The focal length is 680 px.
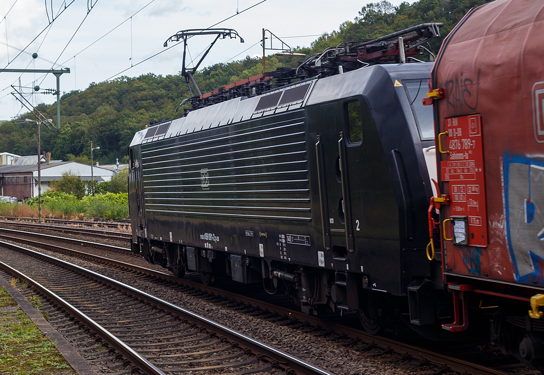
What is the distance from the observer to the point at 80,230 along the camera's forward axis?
34881mm

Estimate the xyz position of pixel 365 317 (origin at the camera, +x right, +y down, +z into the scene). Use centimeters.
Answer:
(129, 178, 941)

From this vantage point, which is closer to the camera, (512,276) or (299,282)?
(512,276)

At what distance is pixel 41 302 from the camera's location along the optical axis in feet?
48.1

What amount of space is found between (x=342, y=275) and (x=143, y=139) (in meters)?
10.1

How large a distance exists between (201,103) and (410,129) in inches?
318

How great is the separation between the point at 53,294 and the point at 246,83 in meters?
6.16

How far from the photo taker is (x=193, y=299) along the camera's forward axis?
46.3 ft

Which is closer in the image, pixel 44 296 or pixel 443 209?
pixel 443 209

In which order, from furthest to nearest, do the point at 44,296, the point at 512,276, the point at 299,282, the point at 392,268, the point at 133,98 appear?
1. the point at 133,98
2. the point at 44,296
3. the point at 299,282
4. the point at 392,268
5. the point at 512,276

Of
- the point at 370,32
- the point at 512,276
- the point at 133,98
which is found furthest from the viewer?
the point at 133,98

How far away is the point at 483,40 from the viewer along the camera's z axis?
6433 millimetres

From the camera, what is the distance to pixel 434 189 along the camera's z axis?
784 cm

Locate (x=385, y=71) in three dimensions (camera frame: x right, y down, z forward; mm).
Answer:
(1400, -1431, 8386)

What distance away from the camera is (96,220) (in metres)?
47.0

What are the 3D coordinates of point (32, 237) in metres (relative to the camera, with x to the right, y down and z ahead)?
(-11.69, 2.46, 33.42)

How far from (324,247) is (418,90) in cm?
264

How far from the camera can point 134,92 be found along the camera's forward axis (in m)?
75.0

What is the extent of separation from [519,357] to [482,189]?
161cm

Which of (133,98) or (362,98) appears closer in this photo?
(362,98)

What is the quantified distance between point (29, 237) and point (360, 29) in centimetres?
3166

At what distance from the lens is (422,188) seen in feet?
26.0

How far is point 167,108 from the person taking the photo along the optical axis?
59196mm
